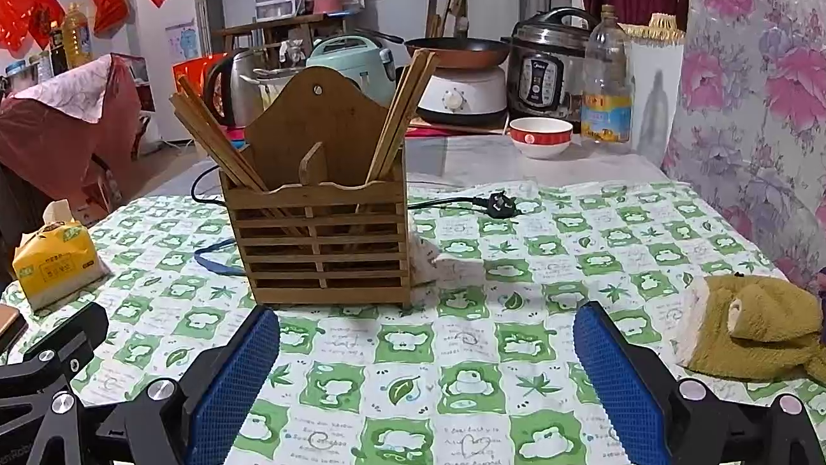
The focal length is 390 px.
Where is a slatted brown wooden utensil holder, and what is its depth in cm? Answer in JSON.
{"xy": [350, 250], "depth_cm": 30.4}
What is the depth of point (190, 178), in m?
0.704
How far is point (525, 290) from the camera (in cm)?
33.4
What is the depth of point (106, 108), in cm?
135.0
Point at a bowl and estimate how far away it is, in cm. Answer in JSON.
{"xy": [534, 136], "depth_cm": 66.8}
